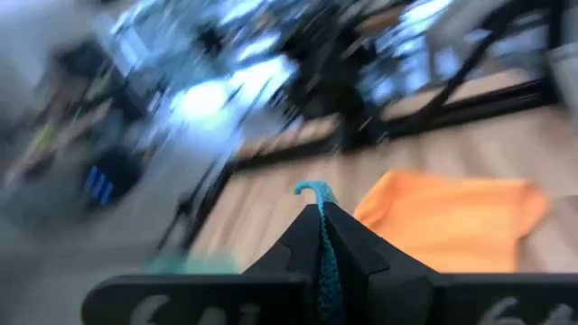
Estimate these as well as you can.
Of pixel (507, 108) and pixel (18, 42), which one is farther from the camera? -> Pixel (18, 42) is deeper.
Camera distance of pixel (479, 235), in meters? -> I'd estimate 0.37 m.
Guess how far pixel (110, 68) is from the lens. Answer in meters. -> That's 4.18 m.
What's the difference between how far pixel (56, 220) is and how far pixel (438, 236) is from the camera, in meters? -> Depth difference is 2.98 m.
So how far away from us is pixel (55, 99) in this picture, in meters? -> I'd estimate 3.77 m.
